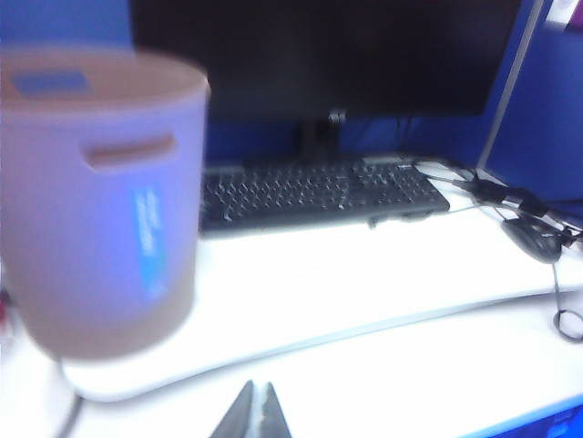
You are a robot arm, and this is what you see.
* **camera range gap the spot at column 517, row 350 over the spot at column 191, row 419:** 12.6 cm.
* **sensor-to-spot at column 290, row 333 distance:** 46.6 cm.
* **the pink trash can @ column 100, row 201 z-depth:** 29.5 cm.
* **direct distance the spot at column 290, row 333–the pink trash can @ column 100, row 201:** 25.8 cm.
